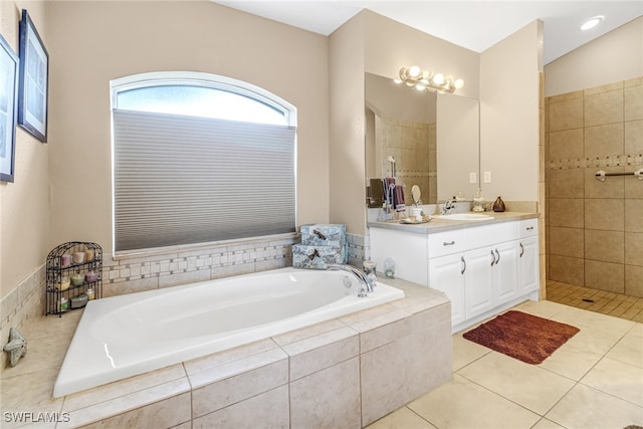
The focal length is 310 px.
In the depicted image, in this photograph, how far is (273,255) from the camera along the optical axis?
257cm

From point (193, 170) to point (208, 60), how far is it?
0.80m

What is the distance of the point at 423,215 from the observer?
2.52m

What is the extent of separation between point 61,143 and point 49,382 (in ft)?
4.52

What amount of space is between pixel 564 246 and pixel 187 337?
13.2ft

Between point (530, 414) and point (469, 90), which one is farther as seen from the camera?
point (469, 90)

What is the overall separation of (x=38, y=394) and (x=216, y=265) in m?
1.29

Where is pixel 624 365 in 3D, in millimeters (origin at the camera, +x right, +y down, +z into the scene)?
(1895, 943, 1946)

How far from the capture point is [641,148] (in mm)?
2984

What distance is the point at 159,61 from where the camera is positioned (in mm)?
2100

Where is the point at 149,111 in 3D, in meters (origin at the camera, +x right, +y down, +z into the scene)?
(-1.18, -0.71, 2.13)

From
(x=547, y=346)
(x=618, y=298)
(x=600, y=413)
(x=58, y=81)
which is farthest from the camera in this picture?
(x=618, y=298)

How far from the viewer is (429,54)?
2859 mm

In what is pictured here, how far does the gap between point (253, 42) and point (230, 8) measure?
0.27 meters

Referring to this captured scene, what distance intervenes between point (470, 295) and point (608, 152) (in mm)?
2332

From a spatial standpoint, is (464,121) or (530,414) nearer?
(530,414)

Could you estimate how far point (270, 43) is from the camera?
2508 millimetres

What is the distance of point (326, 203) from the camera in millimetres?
2846

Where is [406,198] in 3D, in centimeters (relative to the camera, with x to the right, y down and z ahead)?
(76, -14, 277)

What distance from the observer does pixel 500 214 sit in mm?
2926

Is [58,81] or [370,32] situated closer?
[58,81]

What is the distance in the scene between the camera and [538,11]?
2.75 metres

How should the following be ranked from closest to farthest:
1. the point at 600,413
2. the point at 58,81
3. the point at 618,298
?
1. the point at 600,413
2. the point at 58,81
3. the point at 618,298
